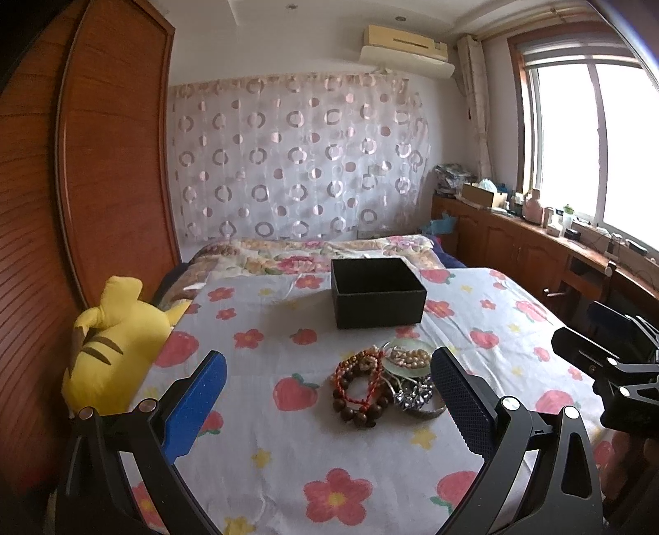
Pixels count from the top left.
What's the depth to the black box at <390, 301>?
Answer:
roughly 0.335 m
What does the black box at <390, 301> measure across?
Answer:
roughly 0.130 m
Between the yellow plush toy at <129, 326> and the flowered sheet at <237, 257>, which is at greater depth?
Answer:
the flowered sheet
